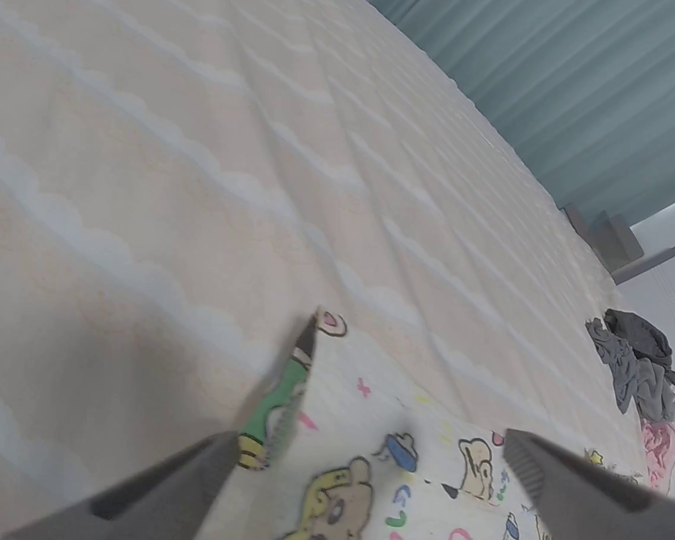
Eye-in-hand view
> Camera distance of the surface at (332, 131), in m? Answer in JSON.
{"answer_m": 0.252}
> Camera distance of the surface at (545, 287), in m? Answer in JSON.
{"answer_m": 0.446}
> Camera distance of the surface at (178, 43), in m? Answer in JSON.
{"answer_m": 0.197}
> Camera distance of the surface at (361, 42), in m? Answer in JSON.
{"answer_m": 0.473}
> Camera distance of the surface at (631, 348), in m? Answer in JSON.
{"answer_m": 0.592}
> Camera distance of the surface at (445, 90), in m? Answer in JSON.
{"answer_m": 0.713}
